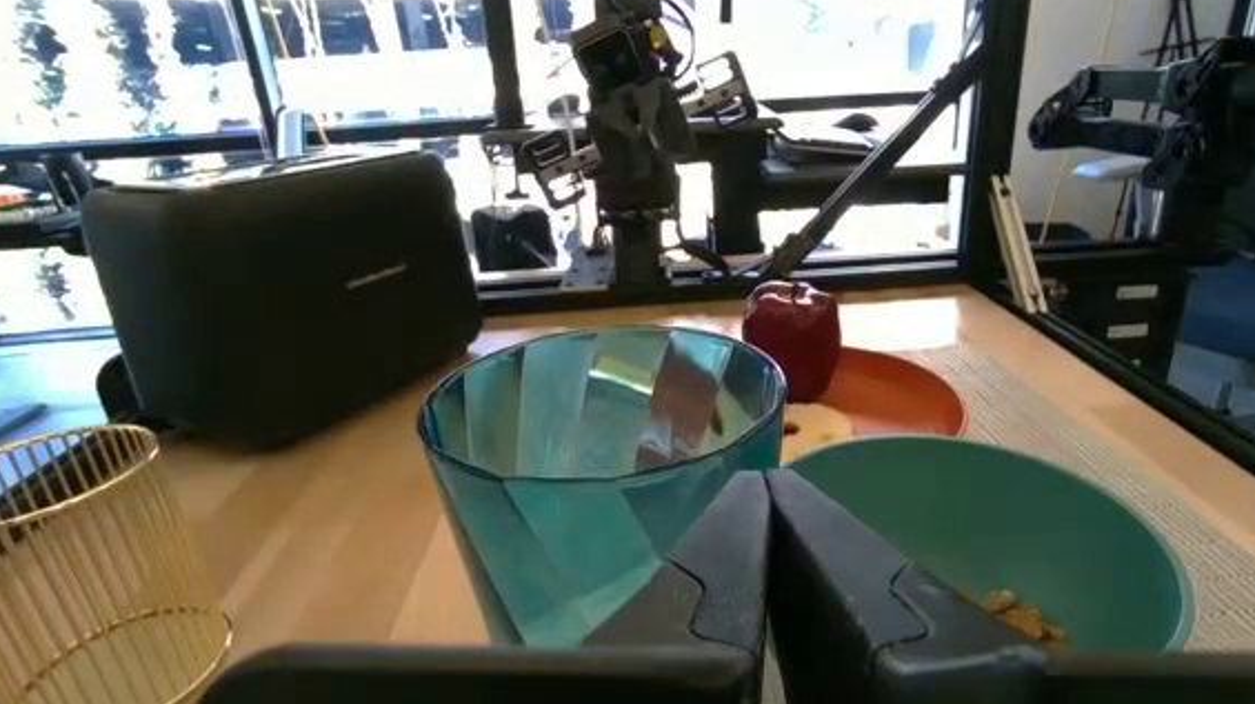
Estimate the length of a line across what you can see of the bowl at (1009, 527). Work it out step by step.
Actual span ≈ 14.7 cm
Opposite edges: (851, 442), (1189, 625)
Apparent span = √((1189 − 851)² + (625 − 442)²) = 384 px
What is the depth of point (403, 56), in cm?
295.4
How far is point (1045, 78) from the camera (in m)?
3.122
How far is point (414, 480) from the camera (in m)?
0.451
